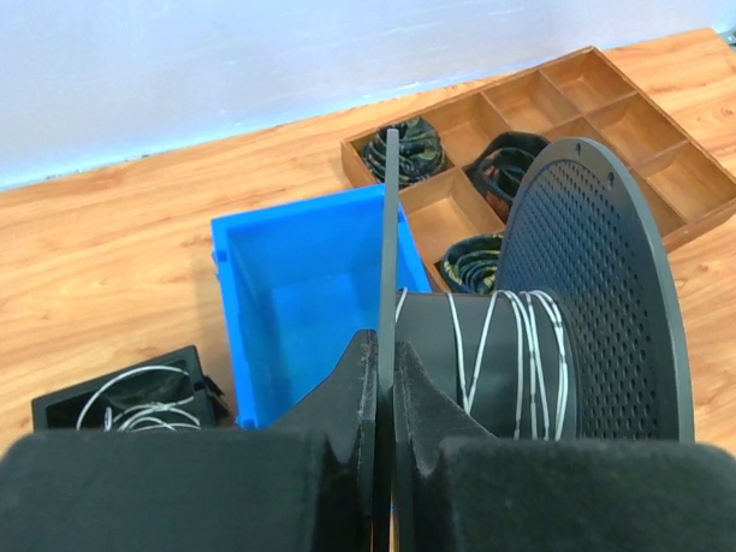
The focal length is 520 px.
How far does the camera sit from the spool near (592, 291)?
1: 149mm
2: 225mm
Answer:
1
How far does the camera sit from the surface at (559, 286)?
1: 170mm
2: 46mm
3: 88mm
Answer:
1
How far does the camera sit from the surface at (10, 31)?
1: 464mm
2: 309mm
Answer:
1
